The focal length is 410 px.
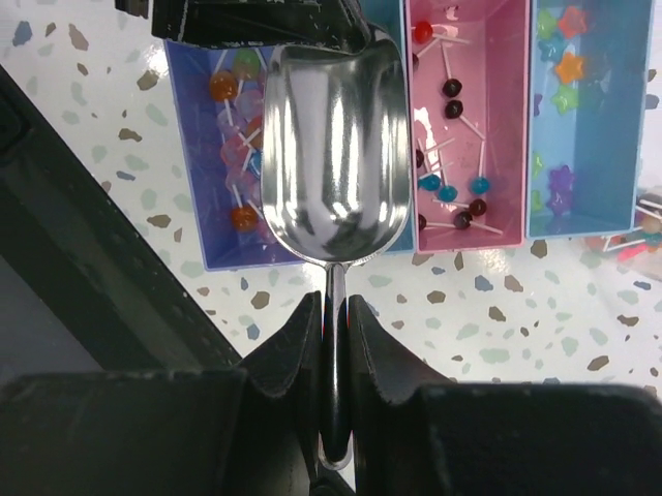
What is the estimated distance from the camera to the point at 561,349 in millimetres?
370

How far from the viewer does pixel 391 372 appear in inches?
3.14

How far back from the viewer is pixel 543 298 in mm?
358

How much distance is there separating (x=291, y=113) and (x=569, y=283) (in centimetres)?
30.7

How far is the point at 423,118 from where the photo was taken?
320mm

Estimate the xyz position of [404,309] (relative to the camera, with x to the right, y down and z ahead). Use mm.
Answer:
(58, 49, 363)

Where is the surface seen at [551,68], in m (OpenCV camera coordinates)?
(0.164, -0.143, 0.311)

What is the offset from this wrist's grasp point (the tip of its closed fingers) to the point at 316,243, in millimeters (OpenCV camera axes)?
(-7, -22, 3)

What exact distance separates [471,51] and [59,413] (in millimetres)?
347

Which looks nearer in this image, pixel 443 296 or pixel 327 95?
pixel 327 95

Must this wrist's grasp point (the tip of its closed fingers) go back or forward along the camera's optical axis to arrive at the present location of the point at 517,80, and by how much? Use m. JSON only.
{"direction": "forward", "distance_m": 0.113}

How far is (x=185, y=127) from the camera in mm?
273

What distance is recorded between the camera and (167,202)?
0.346 m

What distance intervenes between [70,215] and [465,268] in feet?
1.130

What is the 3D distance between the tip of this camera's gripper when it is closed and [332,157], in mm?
55

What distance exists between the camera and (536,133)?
323mm

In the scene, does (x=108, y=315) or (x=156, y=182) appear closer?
(x=156, y=182)

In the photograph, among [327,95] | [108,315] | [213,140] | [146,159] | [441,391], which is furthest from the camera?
[108,315]

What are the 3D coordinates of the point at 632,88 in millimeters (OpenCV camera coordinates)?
(190, -108, 260)

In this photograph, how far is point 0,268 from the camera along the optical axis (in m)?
0.357

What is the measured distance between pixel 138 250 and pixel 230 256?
0.332 feet

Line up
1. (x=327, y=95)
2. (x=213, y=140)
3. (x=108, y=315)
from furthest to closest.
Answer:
(x=108, y=315) > (x=213, y=140) > (x=327, y=95)

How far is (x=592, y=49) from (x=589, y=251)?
0.160 m

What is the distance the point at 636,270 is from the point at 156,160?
16.61 inches

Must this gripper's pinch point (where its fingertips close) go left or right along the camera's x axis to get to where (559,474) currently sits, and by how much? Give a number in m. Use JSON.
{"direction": "right", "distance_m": 0.018}

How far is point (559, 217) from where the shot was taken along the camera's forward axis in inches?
12.92
